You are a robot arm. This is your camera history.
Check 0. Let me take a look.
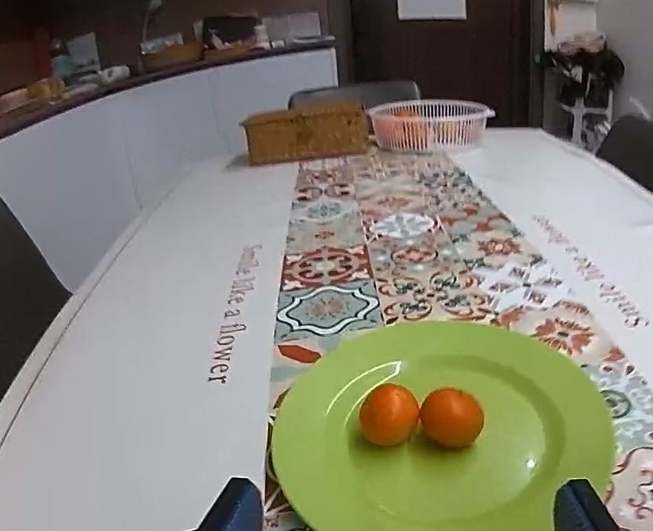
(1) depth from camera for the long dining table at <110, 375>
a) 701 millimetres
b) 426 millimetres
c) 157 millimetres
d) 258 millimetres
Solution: b) 426 millimetres
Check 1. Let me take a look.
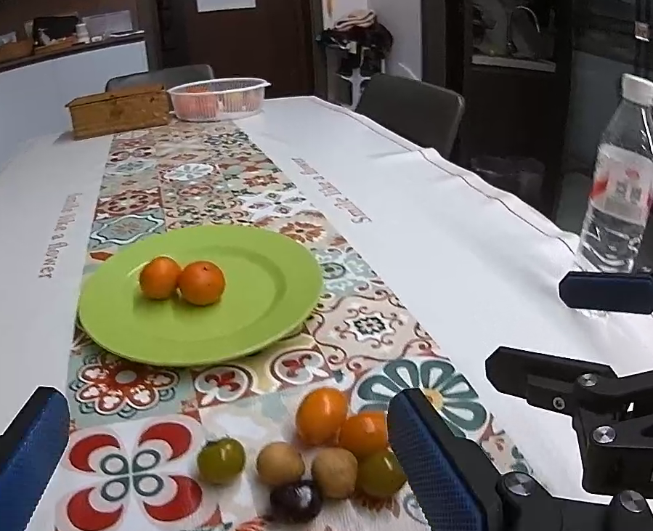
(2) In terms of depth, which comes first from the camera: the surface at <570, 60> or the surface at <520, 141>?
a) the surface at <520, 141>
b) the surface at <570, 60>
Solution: b) the surface at <570, 60>
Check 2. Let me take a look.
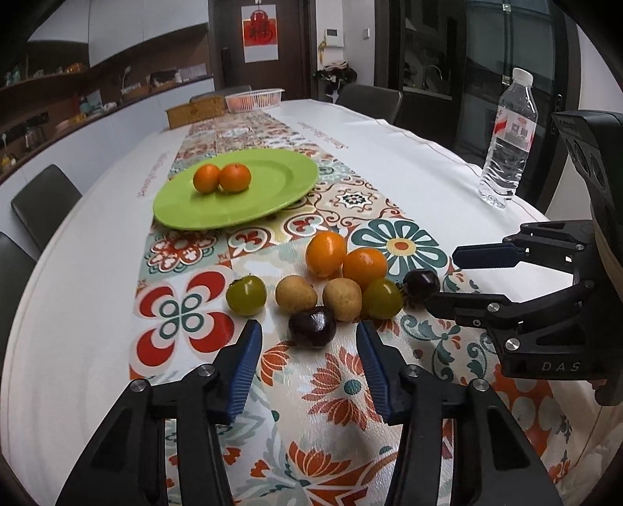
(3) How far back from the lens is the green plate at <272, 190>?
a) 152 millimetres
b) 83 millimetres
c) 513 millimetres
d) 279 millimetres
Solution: d) 279 millimetres
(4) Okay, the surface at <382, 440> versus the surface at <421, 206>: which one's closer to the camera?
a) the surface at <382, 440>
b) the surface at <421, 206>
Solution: a) the surface at <382, 440>
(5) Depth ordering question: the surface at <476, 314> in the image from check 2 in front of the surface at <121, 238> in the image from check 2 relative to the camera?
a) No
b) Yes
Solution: b) Yes
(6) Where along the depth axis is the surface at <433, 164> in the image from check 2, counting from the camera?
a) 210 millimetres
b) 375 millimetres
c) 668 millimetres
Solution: b) 375 millimetres
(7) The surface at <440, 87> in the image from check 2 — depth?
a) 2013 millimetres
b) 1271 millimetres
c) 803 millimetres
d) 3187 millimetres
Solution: a) 2013 millimetres
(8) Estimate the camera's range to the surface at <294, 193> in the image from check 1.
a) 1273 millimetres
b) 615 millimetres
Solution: b) 615 millimetres
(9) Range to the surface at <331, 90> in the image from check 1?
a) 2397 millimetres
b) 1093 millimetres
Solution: a) 2397 millimetres
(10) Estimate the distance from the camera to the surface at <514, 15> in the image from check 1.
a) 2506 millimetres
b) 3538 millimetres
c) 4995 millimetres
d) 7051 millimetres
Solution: a) 2506 millimetres
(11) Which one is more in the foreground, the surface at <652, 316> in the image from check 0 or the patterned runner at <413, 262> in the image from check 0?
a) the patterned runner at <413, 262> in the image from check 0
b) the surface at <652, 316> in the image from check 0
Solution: b) the surface at <652, 316> in the image from check 0
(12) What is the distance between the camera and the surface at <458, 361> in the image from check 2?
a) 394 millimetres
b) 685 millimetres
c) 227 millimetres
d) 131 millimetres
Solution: d) 131 millimetres
